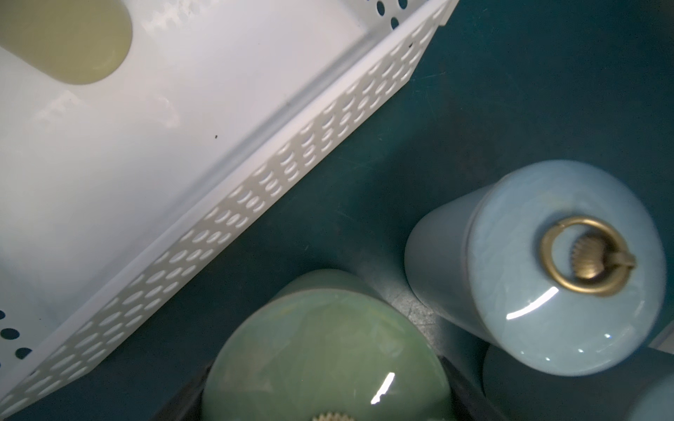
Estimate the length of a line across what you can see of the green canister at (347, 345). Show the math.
Physical span ≈ 6.1 cm
Opposite edges: (224, 345), (429, 345)
Span in the image = 429 - 224 = 205 px
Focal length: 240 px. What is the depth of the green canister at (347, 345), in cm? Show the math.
Distance from the camera = focal length * physical span / span in the image = 240 * 6.1 / 205 = 7.1 cm
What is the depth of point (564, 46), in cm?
18.9
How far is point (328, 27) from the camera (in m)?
0.18
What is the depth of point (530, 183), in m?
0.09
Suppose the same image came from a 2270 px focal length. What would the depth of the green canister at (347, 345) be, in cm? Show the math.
Distance from the camera = focal length * physical span / span in the image = 2270 * 6.1 / 205 = 67.5 cm
